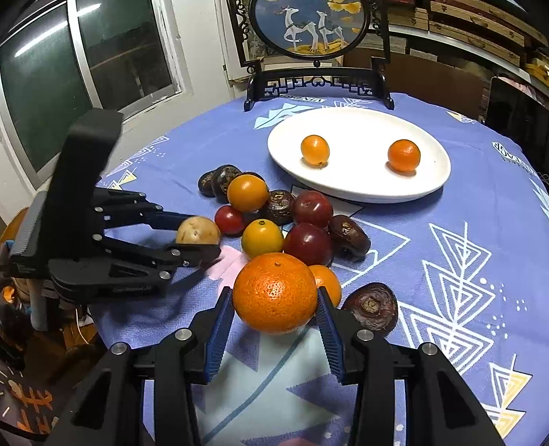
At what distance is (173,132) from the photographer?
48.6 centimetres

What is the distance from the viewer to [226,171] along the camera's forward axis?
24.8 cm

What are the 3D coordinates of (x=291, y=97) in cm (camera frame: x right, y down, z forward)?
(4.6, -35.4, 55.9)

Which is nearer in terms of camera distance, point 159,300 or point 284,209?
point 159,300

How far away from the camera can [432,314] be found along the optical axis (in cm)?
13.2

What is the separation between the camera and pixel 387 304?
131 millimetres

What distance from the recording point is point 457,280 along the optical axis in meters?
0.15

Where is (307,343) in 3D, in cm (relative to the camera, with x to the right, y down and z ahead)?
(2.3, 8.4, 13.9)

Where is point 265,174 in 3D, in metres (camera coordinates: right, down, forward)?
(-0.011, -0.063, 0.291)

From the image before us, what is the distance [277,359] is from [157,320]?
10.7cm

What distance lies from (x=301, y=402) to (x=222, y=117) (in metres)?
0.58

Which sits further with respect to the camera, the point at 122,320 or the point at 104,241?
the point at 122,320

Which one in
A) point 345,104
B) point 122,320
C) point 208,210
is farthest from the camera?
point 345,104

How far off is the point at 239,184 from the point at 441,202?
0.764ft

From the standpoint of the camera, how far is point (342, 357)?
64 mm

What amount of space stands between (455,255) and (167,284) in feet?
0.82

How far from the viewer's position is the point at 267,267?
10.8cm

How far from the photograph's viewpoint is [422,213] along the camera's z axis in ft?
0.68

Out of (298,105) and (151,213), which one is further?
(298,105)

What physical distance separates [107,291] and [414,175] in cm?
33.2

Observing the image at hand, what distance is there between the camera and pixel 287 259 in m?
0.11

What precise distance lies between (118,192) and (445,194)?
368 mm

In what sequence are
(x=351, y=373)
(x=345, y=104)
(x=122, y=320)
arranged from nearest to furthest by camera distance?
(x=351, y=373), (x=122, y=320), (x=345, y=104)
